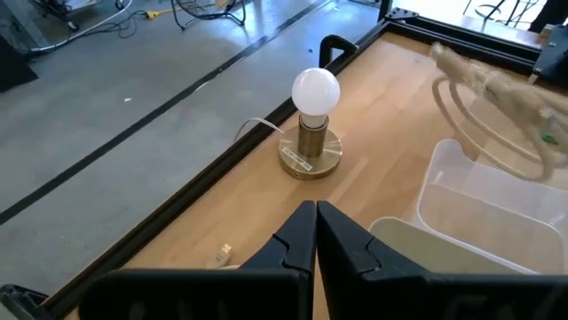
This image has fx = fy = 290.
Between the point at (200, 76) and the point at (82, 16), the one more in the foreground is the point at (200, 76).
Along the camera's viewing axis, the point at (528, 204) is 38.8 centimeters out.
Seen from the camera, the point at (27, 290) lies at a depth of 33.4 centimeters.
